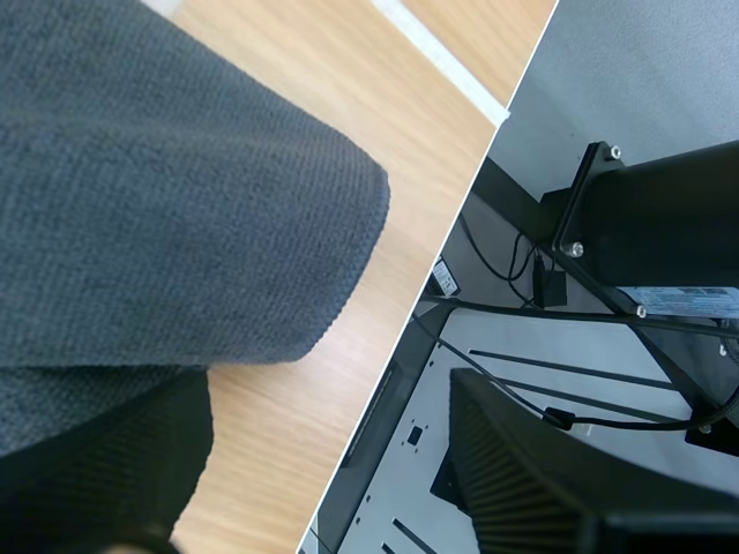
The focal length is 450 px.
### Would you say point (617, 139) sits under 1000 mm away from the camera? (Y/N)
Y

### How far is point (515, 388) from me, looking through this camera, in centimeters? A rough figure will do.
68 cm

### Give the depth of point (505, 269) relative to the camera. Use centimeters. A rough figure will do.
119 cm

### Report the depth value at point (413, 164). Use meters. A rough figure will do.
0.20 m

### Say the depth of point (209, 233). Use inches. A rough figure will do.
5 in

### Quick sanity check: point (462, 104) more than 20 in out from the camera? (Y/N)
N

